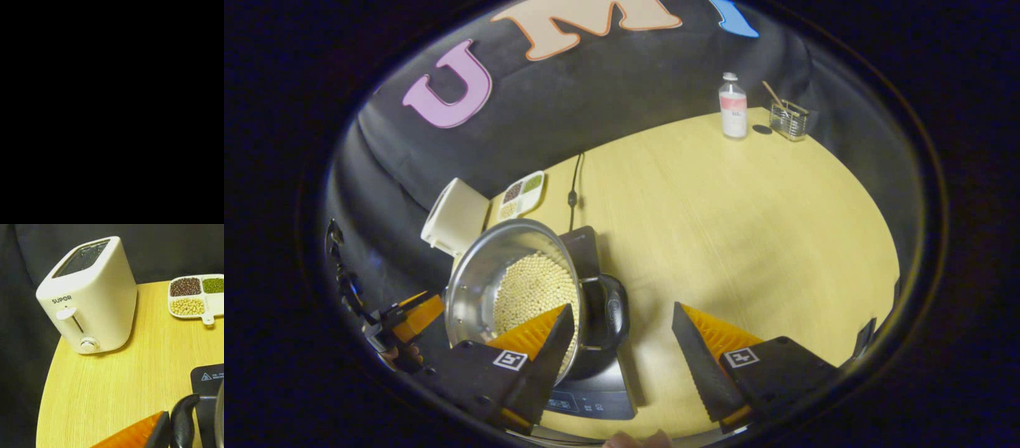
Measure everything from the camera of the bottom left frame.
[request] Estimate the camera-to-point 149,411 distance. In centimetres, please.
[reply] 27.8 centimetres
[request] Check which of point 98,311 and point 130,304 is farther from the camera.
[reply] point 130,304
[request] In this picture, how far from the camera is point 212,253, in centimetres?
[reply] 40.9 centimetres
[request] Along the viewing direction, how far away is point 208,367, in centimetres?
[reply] 25.3 centimetres
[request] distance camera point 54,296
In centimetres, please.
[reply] 27.9 centimetres
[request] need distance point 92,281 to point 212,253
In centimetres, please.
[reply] 30.8 centimetres
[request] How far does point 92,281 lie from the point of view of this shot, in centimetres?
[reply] 27.0 centimetres
